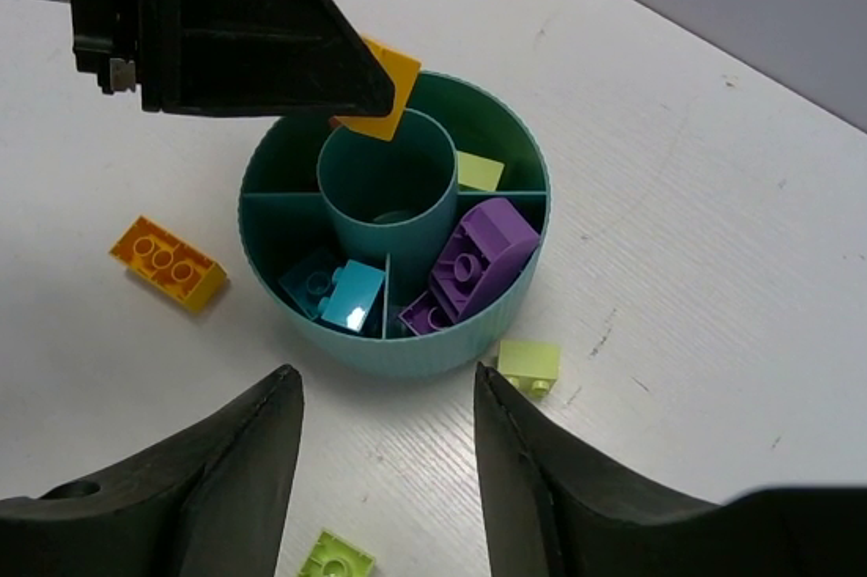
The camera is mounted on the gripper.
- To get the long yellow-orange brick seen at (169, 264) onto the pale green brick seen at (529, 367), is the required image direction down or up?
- Down
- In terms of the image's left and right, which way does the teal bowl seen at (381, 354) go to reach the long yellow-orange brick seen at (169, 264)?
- Left
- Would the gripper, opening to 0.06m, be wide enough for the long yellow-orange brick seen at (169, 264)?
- Yes
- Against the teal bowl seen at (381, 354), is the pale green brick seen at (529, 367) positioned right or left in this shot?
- Right
